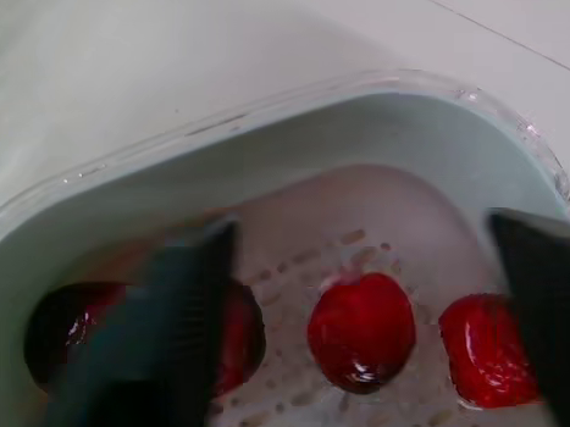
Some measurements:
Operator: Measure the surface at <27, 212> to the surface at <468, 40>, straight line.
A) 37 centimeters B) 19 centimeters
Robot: B) 19 centimeters
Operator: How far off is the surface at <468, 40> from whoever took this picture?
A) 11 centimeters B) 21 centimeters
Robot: B) 21 centimeters
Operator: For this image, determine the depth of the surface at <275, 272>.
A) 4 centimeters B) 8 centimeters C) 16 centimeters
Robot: C) 16 centimeters
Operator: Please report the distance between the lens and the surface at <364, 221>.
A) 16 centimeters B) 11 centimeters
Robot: A) 16 centimeters
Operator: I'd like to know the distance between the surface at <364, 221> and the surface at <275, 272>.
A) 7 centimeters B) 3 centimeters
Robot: B) 3 centimeters
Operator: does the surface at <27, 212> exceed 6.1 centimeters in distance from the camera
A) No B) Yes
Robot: B) Yes
